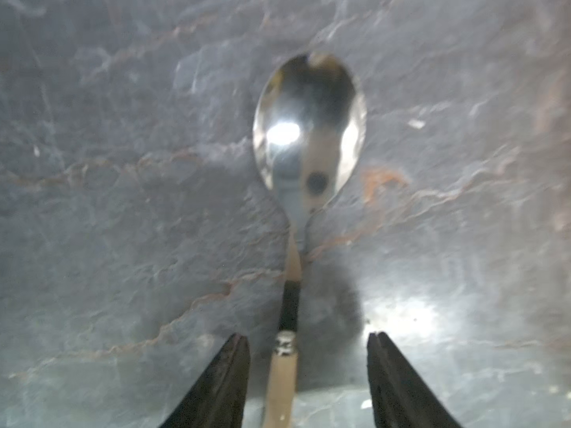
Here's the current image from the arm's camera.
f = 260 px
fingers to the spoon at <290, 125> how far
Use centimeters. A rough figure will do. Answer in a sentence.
The spoon at <290, 125> is located 7 cm from the end effector's fingertips.
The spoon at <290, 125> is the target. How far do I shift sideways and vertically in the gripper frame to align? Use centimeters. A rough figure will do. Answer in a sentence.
To center the spoon at <290, 125> on the tool axis, the gripper moves 1 cm to the left and 7 cm up.
